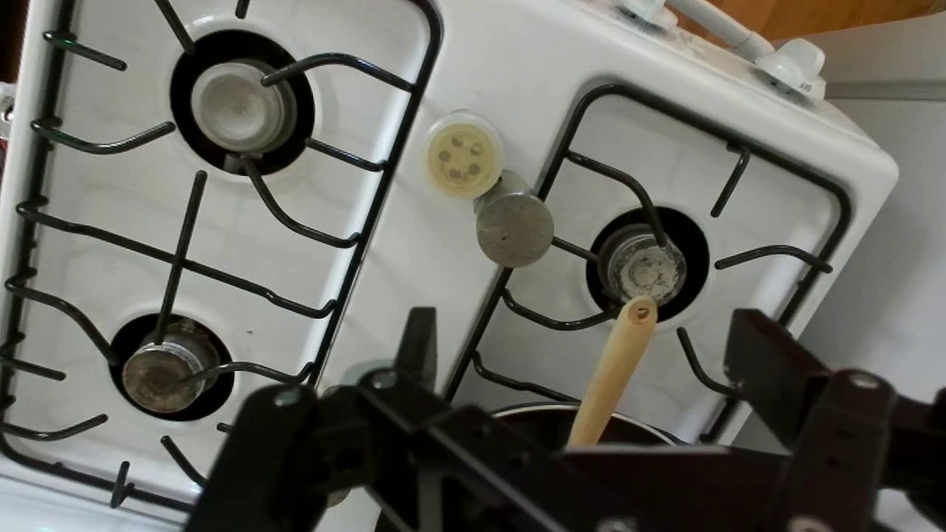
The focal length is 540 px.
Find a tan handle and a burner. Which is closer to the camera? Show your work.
Tan handle: at (635, 322), depth ≈ 30.1 cm
Burner: at (238, 117), depth ≈ 37.9 cm
Comparison: 30.1 < 37.9
Answer: tan handle
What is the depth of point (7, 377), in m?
0.43
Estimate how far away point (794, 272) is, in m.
0.43
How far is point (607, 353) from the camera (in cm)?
32.3
